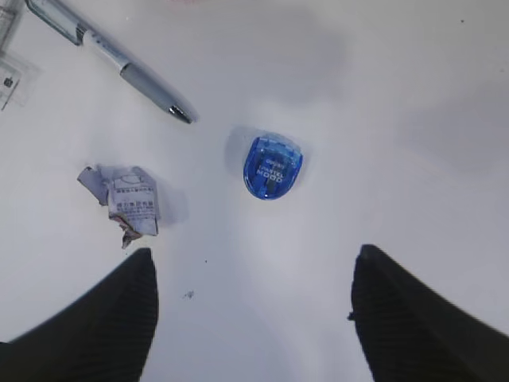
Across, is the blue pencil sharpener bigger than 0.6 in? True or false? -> true
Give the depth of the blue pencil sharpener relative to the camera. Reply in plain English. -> The blue pencil sharpener has a depth from the camera of 10.3 in.
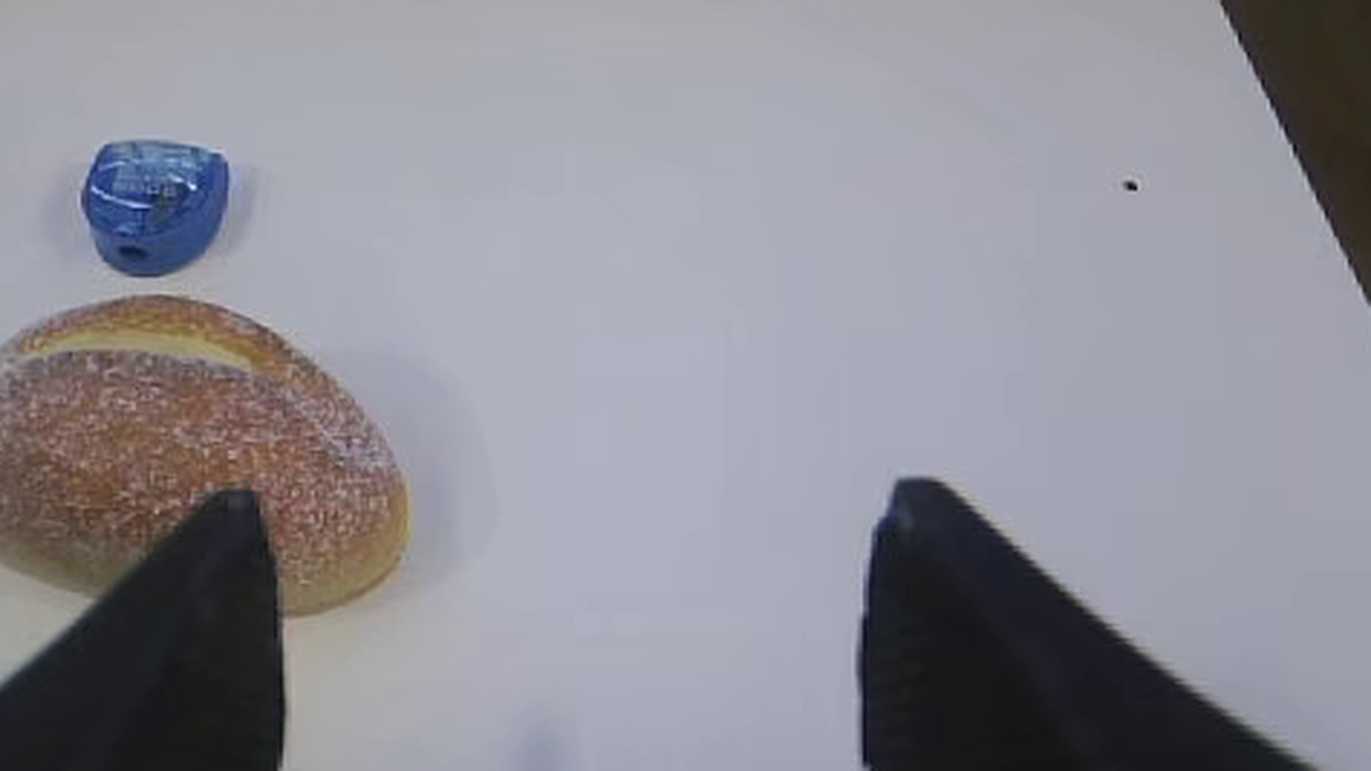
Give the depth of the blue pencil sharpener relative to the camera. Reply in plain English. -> The blue pencil sharpener has a depth from the camera of 15.7 in.
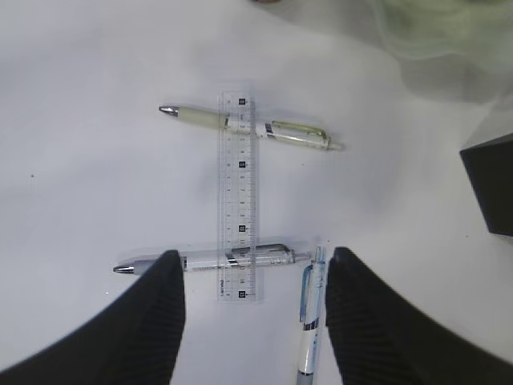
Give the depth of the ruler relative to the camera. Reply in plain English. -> The ruler has a depth from the camera of 12.5 in.
